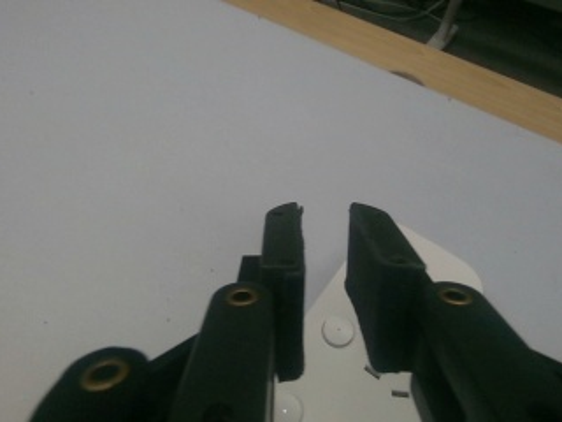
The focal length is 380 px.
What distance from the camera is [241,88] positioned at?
0.316 m

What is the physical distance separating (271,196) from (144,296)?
0.100 meters

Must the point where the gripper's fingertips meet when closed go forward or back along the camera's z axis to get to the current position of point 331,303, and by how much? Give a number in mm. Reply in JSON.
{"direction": "forward", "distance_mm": 74}

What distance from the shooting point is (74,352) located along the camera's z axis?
195 millimetres

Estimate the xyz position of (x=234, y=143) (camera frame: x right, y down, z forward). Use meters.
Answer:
(-0.034, -0.050, 0.282)

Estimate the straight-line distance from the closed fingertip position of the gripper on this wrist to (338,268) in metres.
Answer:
0.122

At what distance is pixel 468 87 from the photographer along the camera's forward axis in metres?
0.348

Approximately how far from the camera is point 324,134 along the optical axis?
0.953 feet

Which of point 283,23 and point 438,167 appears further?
point 283,23

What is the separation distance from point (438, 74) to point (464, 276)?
233 mm

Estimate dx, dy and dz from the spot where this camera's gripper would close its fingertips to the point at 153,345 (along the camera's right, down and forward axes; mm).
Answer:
(-75, 64, 86)

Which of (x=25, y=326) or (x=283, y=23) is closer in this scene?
(x=25, y=326)

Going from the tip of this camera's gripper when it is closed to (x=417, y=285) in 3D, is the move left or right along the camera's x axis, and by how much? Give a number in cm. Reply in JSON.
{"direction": "right", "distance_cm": 1.7}

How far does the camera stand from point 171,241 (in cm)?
23.3

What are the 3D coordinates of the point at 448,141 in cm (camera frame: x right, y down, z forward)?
(12.9, -5.3, 29.3)

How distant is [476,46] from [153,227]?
1384 millimetres

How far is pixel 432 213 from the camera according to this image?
10.01 inches

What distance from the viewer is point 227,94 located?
312mm

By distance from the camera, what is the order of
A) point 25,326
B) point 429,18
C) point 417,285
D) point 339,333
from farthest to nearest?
1. point 429,18
2. point 25,326
3. point 339,333
4. point 417,285

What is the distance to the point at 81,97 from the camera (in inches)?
11.88

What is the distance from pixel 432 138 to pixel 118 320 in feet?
0.825

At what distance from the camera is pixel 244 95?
12.24 inches

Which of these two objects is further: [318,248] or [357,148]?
[357,148]

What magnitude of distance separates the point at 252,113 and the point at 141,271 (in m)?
0.148

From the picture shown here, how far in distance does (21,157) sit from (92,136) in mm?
48

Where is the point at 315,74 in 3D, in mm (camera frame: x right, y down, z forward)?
(30, -118, 330)

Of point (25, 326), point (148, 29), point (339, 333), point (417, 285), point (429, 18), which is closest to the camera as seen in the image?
point (417, 285)
